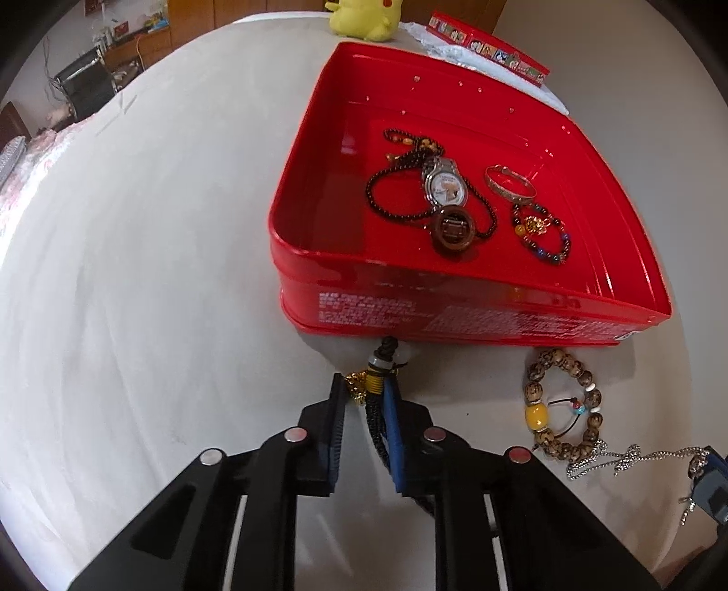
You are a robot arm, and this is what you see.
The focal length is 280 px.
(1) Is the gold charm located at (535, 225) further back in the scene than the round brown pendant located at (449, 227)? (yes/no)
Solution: yes
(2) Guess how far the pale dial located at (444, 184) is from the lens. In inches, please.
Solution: It's 6 in away.
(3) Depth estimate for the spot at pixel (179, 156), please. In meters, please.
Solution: That's 0.16 m.
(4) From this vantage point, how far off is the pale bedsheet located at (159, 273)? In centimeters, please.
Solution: Roughly 12 cm.
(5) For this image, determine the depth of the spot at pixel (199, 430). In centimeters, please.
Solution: I'd say 10 cm.
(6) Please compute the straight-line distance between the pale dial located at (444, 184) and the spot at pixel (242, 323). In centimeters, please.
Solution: 14 cm or so.
